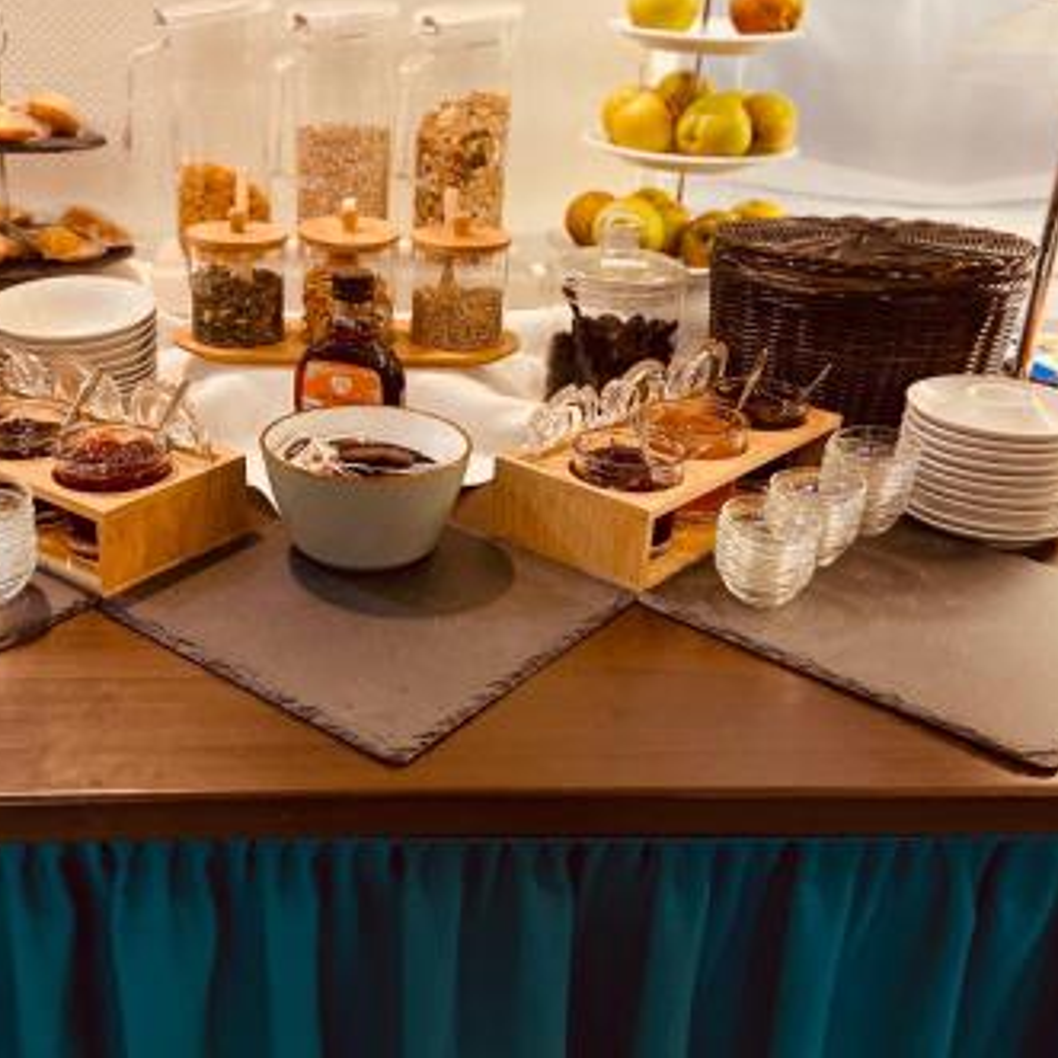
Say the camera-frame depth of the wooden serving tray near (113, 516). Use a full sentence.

The wooden serving tray near (113, 516) is at a depth of 4.4 ft.

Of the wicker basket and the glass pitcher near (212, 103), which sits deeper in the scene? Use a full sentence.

Of the wicker basket and the glass pitcher near (212, 103), the more distant from the viewpoint is the glass pitcher.

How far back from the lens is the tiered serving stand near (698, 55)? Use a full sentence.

The tiered serving stand near (698, 55) is at a depth of 6.6 ft.

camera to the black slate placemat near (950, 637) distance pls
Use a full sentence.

The depth of the black slate placemat near (950, 637) is 4.4 ft.

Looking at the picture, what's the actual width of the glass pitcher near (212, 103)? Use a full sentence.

The real width of the glass pitcher near (212, 103) is roughly 0.5 ft.

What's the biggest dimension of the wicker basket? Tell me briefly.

Physically, the wicker basket is about 0.9 ft in length.

